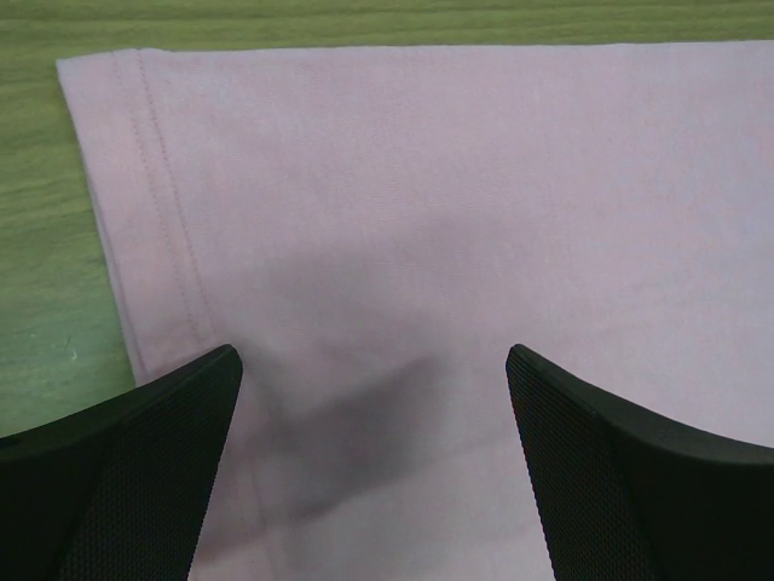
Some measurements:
Q1. What direction, left or right, puts the gripper in line with the pink cloth at (423,194)?
A1. right

